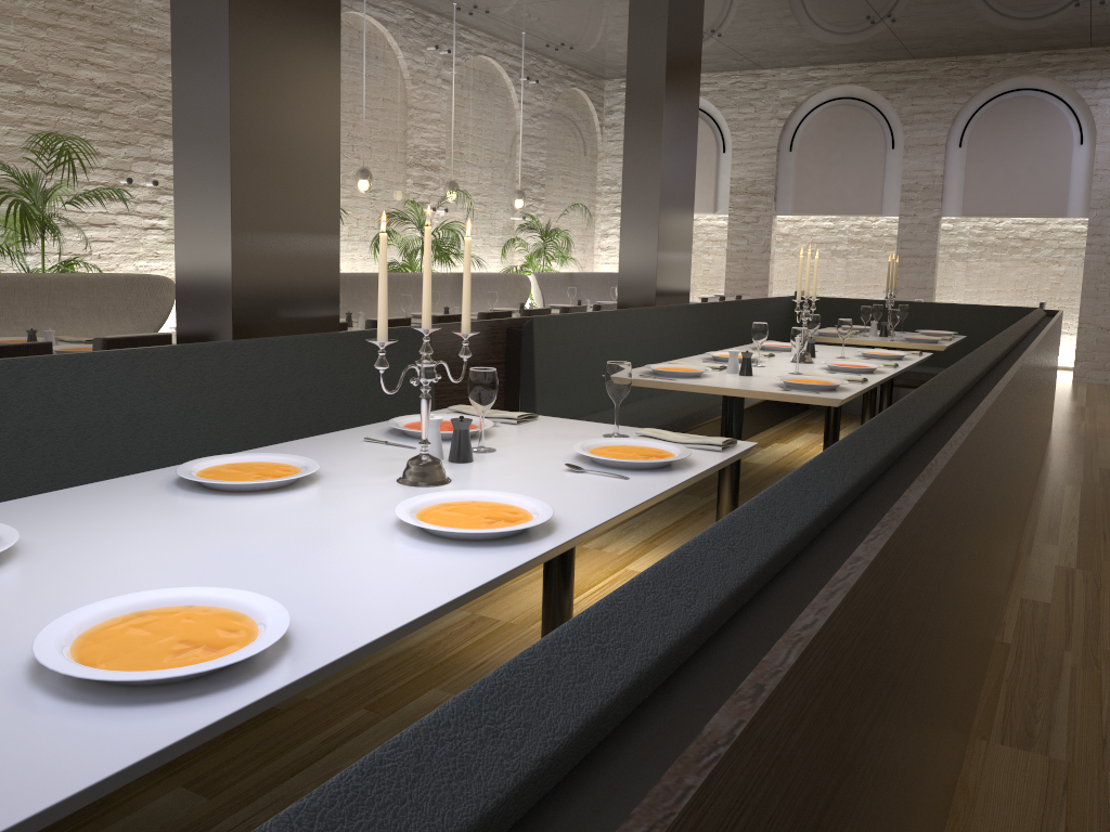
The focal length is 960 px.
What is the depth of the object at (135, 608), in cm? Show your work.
Edges: (32, 647), (288, 623)
Physical span ≈ 34.7 cm
Apparent span = √((288 − 32)² + (647 − 623)²) = 257 px
Distance from the camera = focal length × physical span / apparent span = 960 × 34.7 / 257 = 129.6 cm
